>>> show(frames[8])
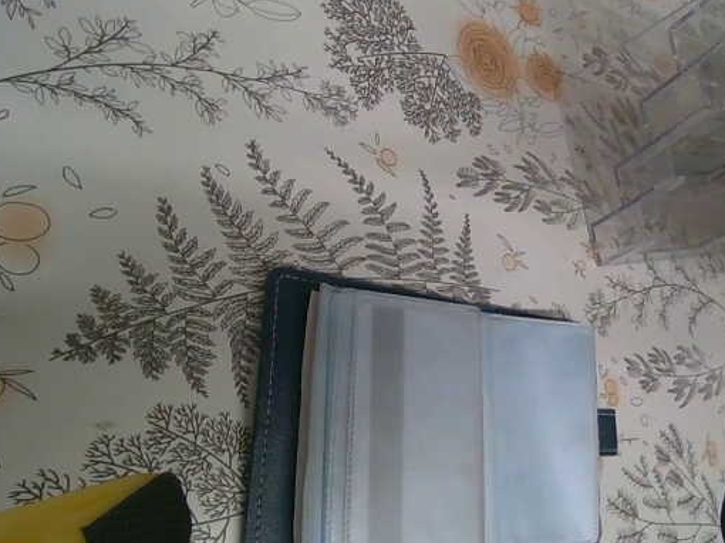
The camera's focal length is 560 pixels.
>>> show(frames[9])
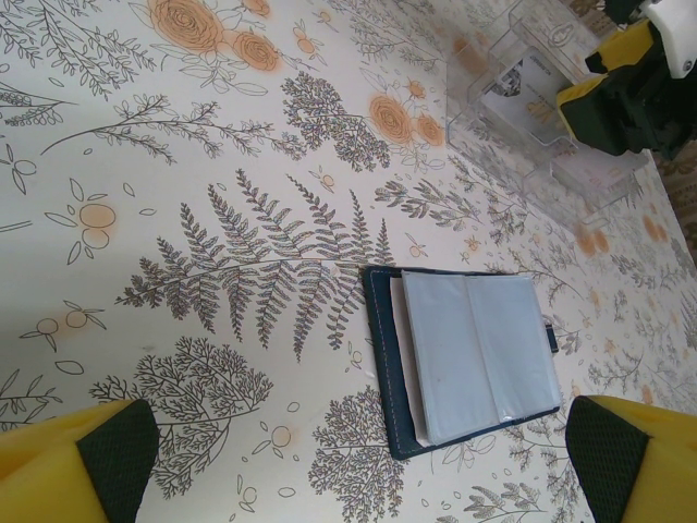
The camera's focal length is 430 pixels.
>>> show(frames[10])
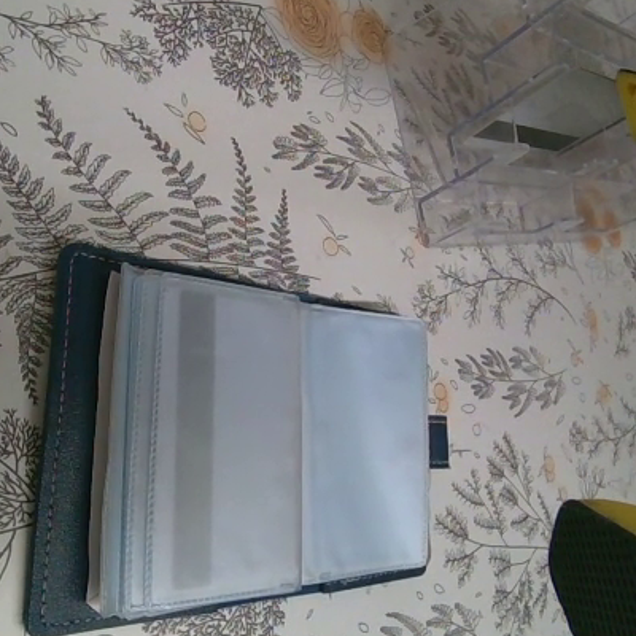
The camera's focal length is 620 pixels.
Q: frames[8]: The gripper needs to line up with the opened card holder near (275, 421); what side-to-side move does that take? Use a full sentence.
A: The off-center distance of the opened card holder near (275, 421) from the gripper centerline is 5.4 centimeters left.
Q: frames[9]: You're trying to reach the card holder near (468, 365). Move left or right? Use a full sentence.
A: The lateral correction needed for the card holder near (468, 365) is to the right.
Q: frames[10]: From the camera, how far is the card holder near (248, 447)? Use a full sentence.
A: The card holder near (248, 447) lies at roughly 19.2 centimeters from the camera.
